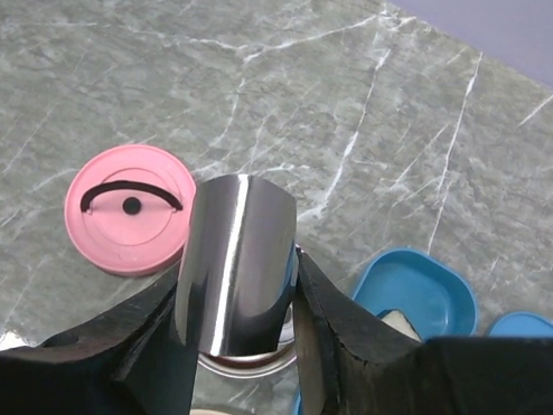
Prompt: Depth estimate for the spot at (273,191), please.
a) 0.120 metres
b) 0.187 metres
Response: a

Prompt: what depth is the spot at (525,8) at
a) 0.439 metres
b) 0.879 metres
Response: a

Prompt: Which of these is closer to the viewer: the spot at (207,413) or the spot at (205,1)?
a) the spot at (207,413)
b) the spot at (205,1)
Response: a

Prompt: Find the distance between the spot at (421,281) and the camera.
a) 0.839 metres
b) 0.413 metres
Response: b

Prompt: If I'm looking through this camera, how far away is the spot at (544,226)?
a) 0.958 metres
b) 0.445 metres
Response: b

Prompt: From the camera's point of view, is the spot at (451,237) more than 0.2 metres away?
a) Yes
b) No
Response: a

